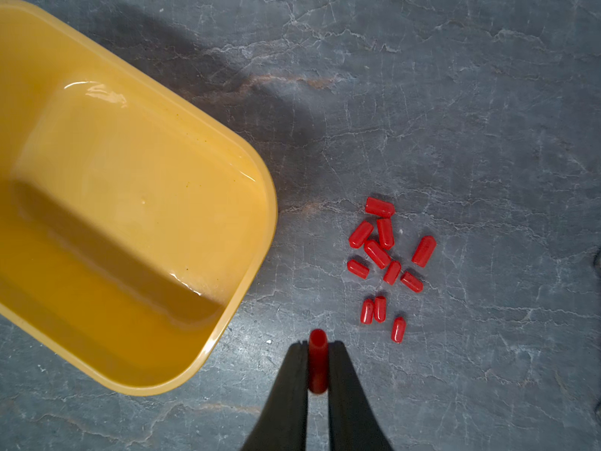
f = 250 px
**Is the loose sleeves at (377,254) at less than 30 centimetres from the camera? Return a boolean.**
true

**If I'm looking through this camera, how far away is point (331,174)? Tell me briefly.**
It's 21.2 centimetres away.

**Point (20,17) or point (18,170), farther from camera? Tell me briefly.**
It's point (18,170).

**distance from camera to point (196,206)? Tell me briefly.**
Maybe 22.2 centimetres.

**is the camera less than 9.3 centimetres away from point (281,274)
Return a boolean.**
false

